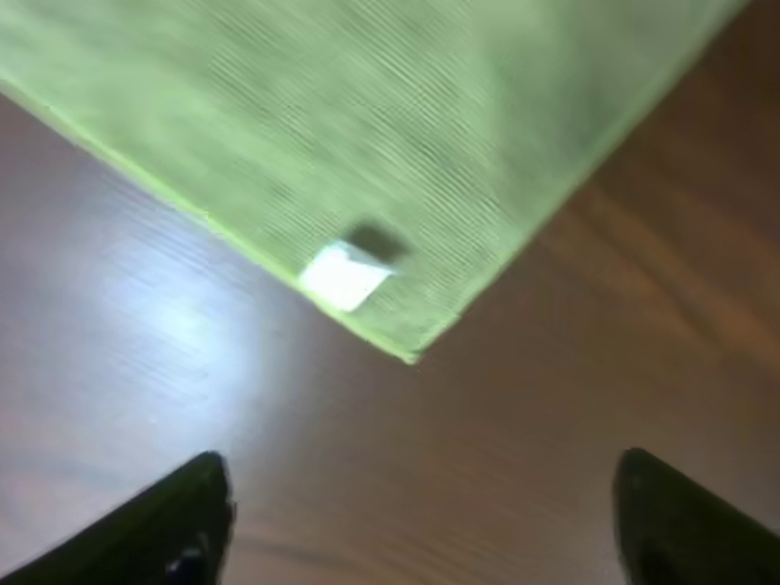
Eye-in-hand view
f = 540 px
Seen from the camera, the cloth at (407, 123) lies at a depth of 19 cm.
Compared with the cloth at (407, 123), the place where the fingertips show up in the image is lower.
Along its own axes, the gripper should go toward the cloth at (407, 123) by 0 cm left and 5 cm up.
